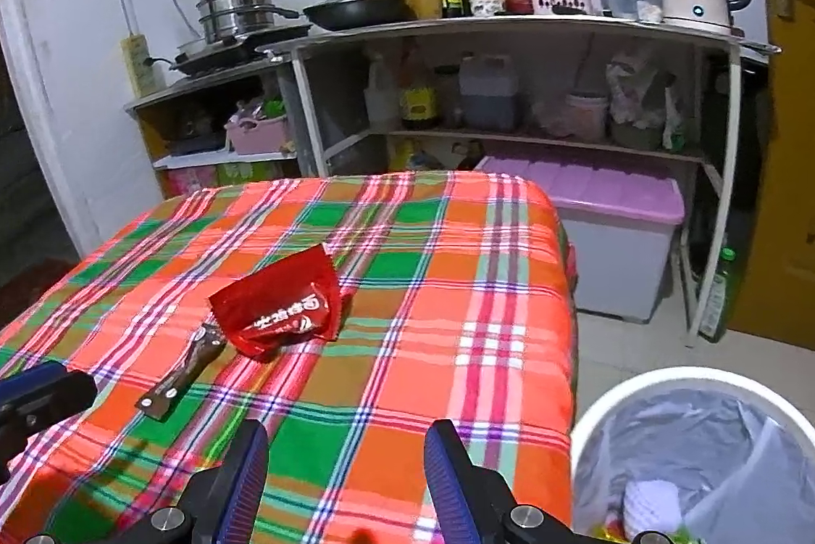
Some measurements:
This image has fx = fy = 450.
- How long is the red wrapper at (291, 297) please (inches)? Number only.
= 3.6
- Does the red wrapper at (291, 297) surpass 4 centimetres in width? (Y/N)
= Y
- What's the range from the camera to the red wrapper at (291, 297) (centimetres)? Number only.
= 32.9
